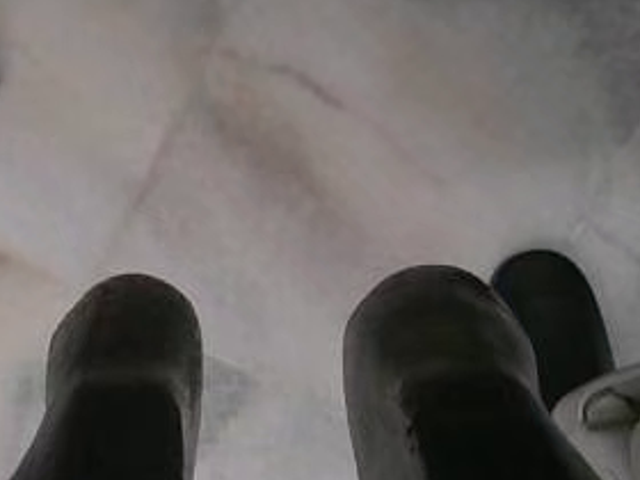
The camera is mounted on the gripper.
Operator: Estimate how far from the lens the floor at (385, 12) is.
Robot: 62.5 cm.
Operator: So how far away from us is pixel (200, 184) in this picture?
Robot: 63.3 cm.
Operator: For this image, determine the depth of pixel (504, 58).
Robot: 61.8 cm.
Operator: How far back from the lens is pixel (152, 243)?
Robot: 63.6 cm.
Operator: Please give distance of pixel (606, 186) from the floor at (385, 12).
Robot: 18.0 cm.
